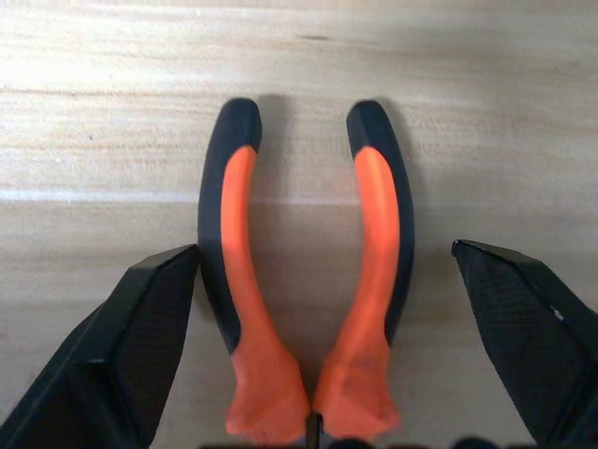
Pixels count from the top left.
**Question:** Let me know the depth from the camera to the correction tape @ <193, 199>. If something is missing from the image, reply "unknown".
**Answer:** unknown

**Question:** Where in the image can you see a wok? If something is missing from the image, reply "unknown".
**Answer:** unknown

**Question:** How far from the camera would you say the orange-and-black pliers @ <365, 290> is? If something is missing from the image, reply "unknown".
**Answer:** 95mm.

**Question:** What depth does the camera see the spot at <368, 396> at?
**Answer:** 89mm.

